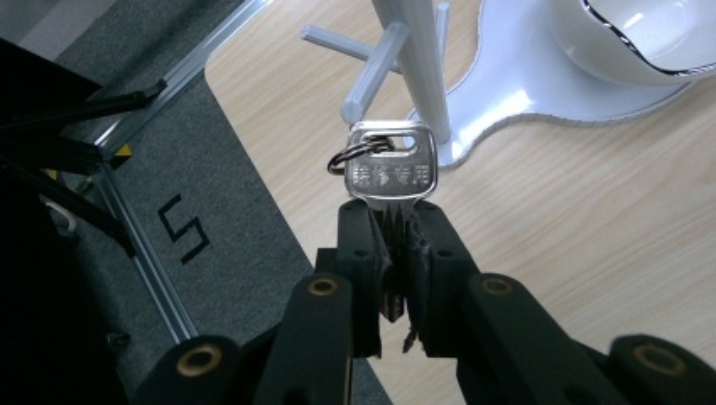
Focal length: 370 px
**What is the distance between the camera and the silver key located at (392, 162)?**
about 4 in

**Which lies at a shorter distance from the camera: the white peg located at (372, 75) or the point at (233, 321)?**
the white peg located at (372, 75)

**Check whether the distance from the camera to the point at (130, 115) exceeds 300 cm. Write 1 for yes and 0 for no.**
0

